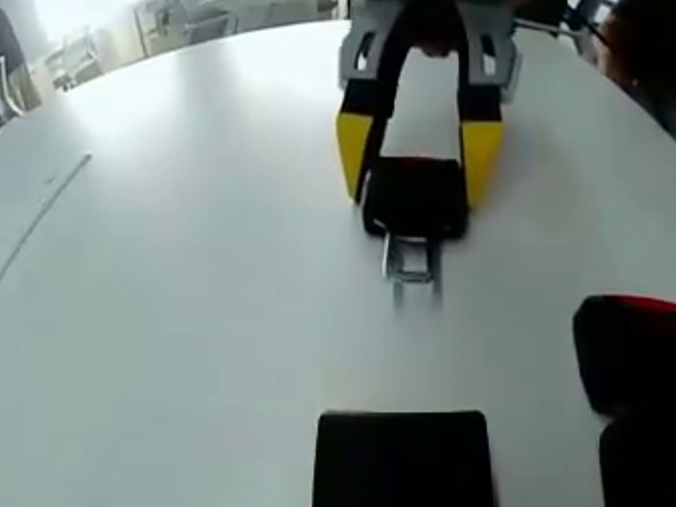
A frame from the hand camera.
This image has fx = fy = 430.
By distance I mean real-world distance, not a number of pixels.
**Question:** Next, the distance between the spot at pixel (381, 236) and the spot at pixel (503, 294).
**Answer:** ~68 millimetres

**Question:** Give the depth of the spot at pixel (314, 218) relative to the camera.
**Answer:** ~240 millimetres

**Question:** Measure how far the spot at pixel (576, 389) and the spot at pixel (314, 218) are from each other.
**Answer:** ~161 millimetres

**Question:** distance from the spot at pixel (572, 383) to the spot at pixel (81, 320)?
**Answer:** ~250 millimetres

**Question:** depth check: the spot at pixel (503, 294) vs the spot at pixel (576, 389), which is farther
**Answer:** The spot at pixel (503, 294)

**Question:** What's the z-distance of the spot at pixel (81, 320) from the camera?
**Answer:** ~210 millimetres

**Question:** Distance of the spot at pixel (341, 137) from the lens?
**Answer:** ~233 millimetres

